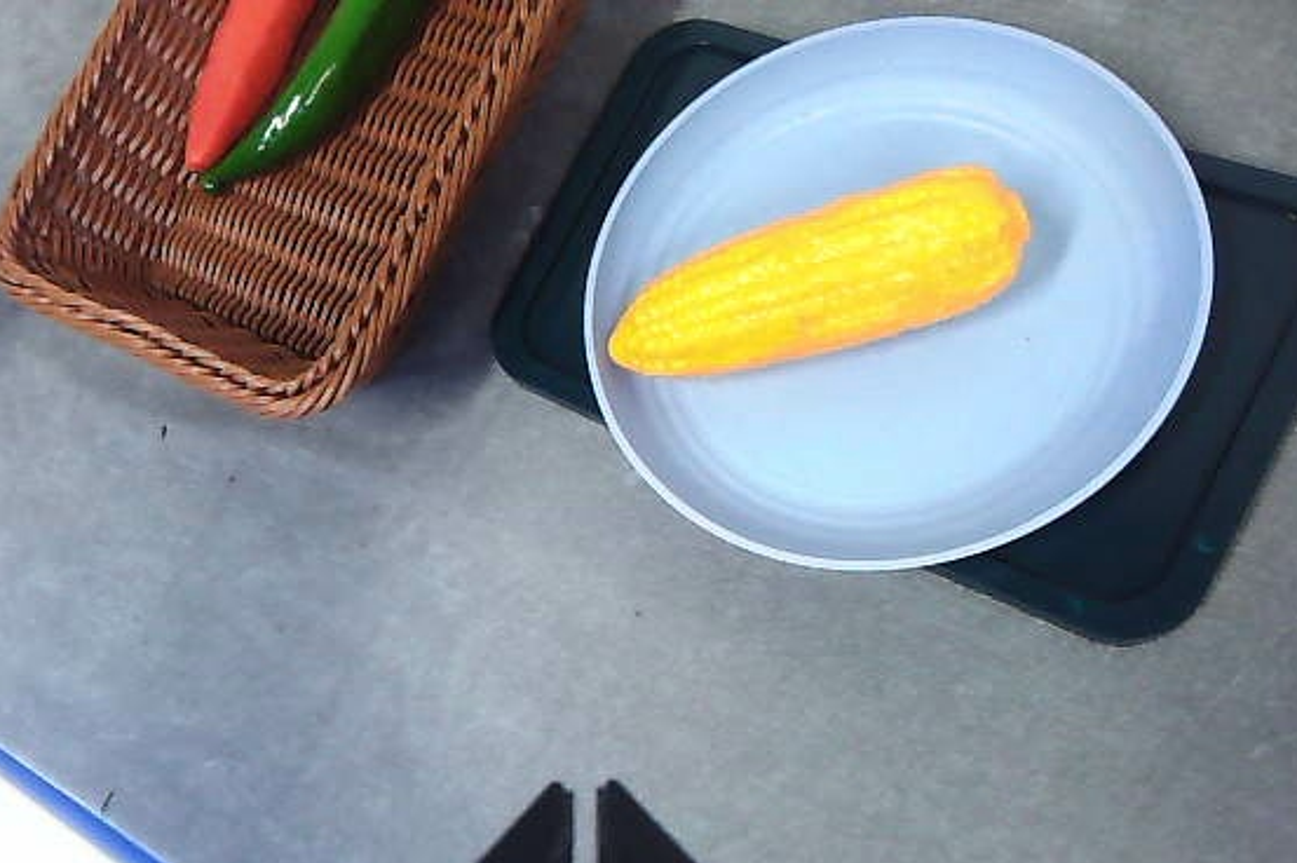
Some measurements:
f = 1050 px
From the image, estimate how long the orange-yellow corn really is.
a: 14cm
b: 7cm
a
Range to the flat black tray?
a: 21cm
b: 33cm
b
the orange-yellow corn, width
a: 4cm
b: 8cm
a
